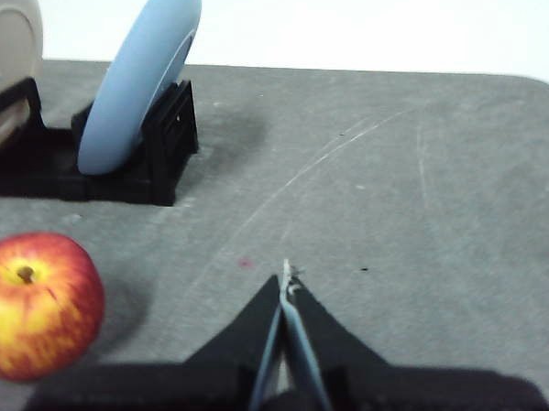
Q1. How far is point <247, 248> from where the picture was taken?
A1. Point <247, 248> is at a depth of 12.8 inches.

Q2. Tell me which of point <67, 144> and the apple at <34, 304> is more distant from the lens.
A2. Ranking point <67, 144> and the apple at <34, 304> by depth, the farther comes out as point <67, 144>.

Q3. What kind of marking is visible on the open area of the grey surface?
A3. Pale, thin scratch-like lines

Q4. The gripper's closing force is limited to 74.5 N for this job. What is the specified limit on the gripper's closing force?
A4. The gripper's closing force is limited to 74.5 N.

Q5. What distance is there between point <87, 136> and point <88, 172>?
A5. Measured in 3D, the distance from point <87, 136> to point <88, 172> is 2.1 inches.

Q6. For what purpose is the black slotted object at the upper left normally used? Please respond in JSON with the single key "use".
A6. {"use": "holding plates upright"}

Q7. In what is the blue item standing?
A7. In a black rack

